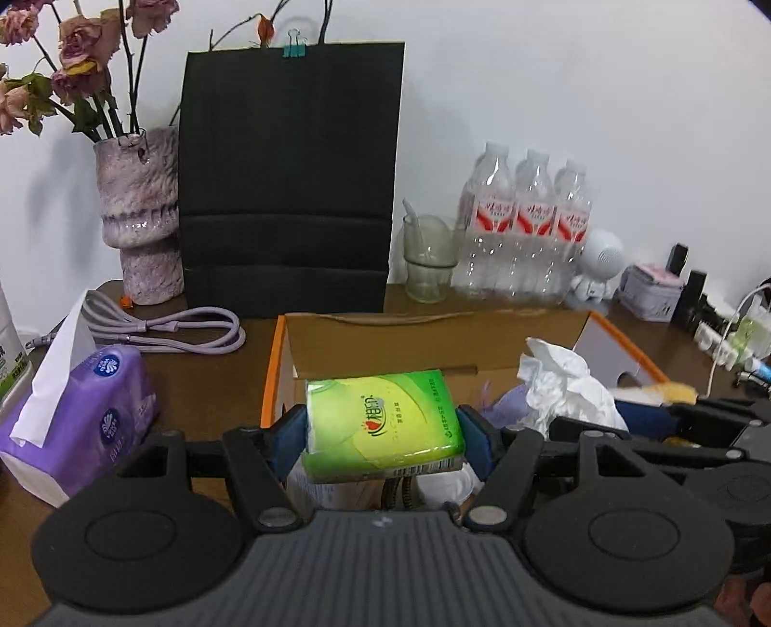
[INFO] camera range to the purple tissue pack near (82,415) (centimetres): 17.2
[INFO] the green tissue pack near (386,425)_width (centimetres): 6.1
[INFO] measured distance the black paper bag near (289,179) to the purple tissue pack near (82,415) (centimetres): 30.5
[INFO] measured depth of the green tissue pack near (386,425) (centimetres): 14.0
